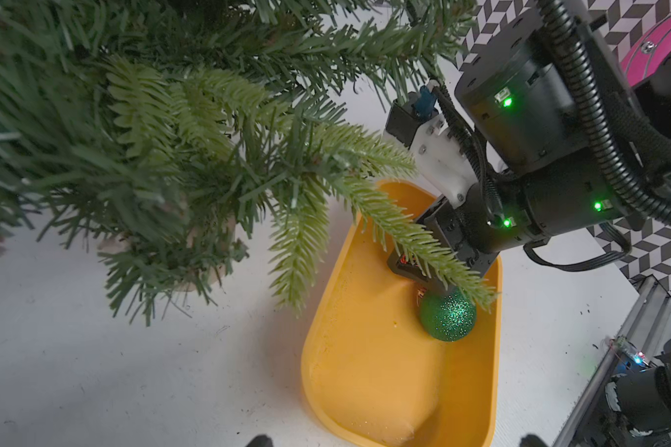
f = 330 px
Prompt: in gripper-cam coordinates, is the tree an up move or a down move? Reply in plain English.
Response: Head up to aim at the tree.

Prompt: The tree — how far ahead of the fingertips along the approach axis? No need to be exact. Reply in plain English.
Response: 0.05 m from the fingertips.

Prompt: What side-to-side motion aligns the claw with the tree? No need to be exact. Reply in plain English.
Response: 0.08 m to the left to line up with the tree.

